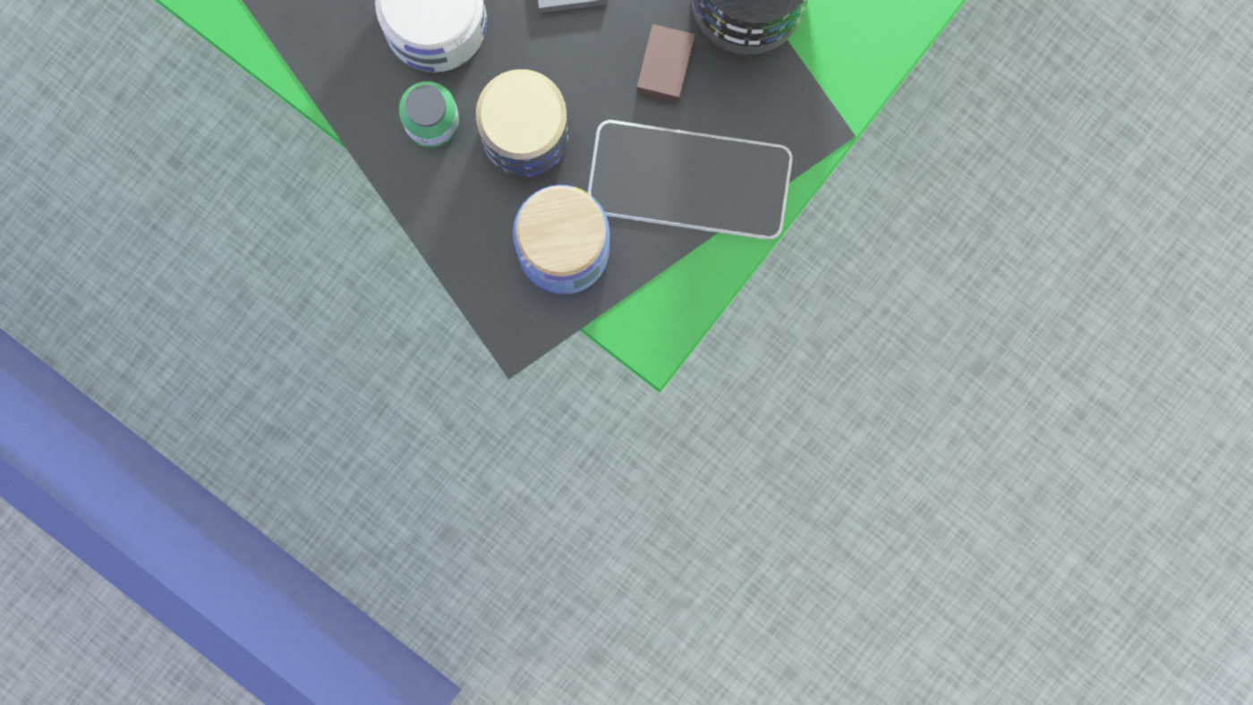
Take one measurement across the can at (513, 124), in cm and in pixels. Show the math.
Actual size ≈ 6.5 cm
Opposite edges: (478, 129), (566, 117)
Size in the image = √((566 − 478)² + (129 − 117)²) = 89 px
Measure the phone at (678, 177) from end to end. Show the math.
Actual size ≈ 15.0 cm
Opposite edges: (591, 165), (787, 194)
Size in the image = √((787 − 591)² + (194 − 165)²) = 198 px
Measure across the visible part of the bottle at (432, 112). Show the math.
Actual size ≈ 4.1 cm
Opposite edges: (404, 125), (455, 103)
Size in the image = √((455 − 404)² + (125 − 103)²) = 56 px
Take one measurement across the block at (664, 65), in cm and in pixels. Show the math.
Actual size ≈ 5.2 cm
Opposite edges: (657, 96), (673, 29)
Size in the image = √((673 − 657)² + (96 − 29)²) = 69 px
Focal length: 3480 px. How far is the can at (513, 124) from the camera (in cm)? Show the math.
Depth = focal length × actual size / size in the image = 3480 × 6.5 / 89 = 254.2 cm
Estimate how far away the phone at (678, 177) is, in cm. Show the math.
Depth = focal length × actual size / size in the image = 3480 × 15.0 / 198 = 263.6 cm
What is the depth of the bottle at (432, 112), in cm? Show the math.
Depth = focal length × actual size / size in the image = 3480 × 4.1 / 56 = 254.8 cm
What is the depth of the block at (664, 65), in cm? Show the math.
Depth = focal length × actual size / size in the image = 3480 × 5.2 / 69 = 262.3 cm
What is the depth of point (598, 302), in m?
2.651
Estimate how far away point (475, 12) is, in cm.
255.9
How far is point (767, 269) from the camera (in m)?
3.418
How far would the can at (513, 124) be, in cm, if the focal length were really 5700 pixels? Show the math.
Depth = focal length × actual size / size in the image = 5700 × 6.5 / 89 = 416.3 cm
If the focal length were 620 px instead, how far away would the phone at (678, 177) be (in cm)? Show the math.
Depth = focal length × actual size / size in the image = 620 × 15.0 / 198 = 47.0 cm
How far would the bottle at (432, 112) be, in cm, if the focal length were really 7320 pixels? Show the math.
Depth = focal length × actual size / size in the image = 7320 × 4.1 / 56 = 535.9 cm
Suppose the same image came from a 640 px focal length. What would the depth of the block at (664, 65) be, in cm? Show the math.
Depth = focal length × actual size / size in the image = 640 × 5.2 / 69 = 48.2 cm
